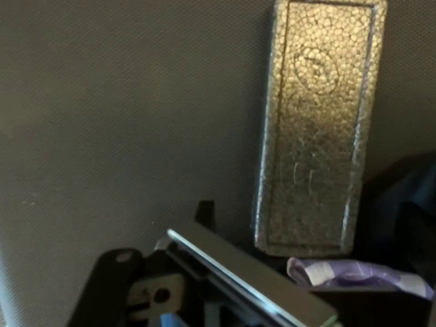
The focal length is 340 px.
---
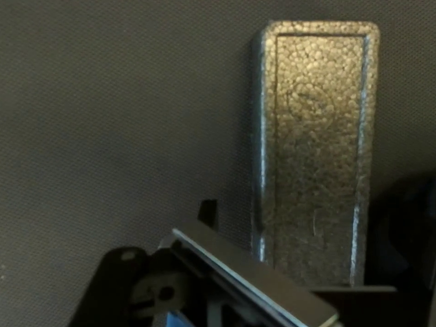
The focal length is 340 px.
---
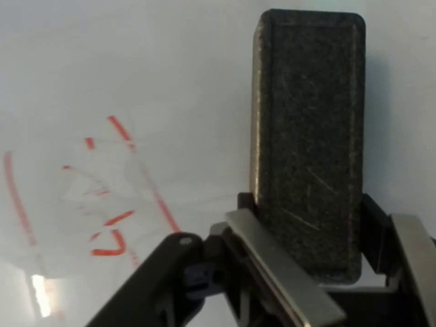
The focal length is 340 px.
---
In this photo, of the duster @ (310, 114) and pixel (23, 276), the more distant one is pixel (23, 276).
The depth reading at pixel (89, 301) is 19 centimeters.
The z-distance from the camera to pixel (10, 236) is 19 centimeters.
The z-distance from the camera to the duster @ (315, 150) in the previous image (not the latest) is 14 centimeters.
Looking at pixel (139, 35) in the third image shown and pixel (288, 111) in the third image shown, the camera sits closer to pixel (288, 111) in the third image shown.
